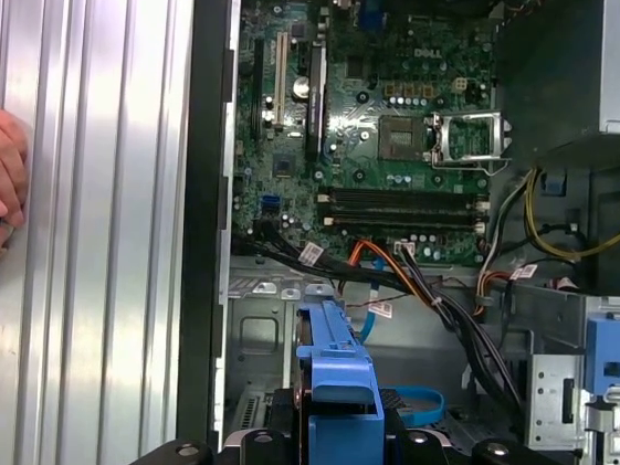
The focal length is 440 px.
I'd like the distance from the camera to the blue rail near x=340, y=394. 12.2cm.
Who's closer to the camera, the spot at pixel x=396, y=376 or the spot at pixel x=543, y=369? The spot at pixel x=543, y=369.
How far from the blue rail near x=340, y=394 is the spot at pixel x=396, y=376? 33.6cm.
